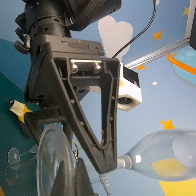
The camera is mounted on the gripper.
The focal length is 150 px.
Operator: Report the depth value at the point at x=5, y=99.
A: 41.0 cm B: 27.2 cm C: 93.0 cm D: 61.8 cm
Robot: D
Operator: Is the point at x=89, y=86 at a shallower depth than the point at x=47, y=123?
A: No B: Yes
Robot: B
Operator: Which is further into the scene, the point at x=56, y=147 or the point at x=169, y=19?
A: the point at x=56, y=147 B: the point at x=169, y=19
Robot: B
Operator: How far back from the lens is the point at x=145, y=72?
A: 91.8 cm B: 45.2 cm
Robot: A
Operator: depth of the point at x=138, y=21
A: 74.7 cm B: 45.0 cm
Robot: A
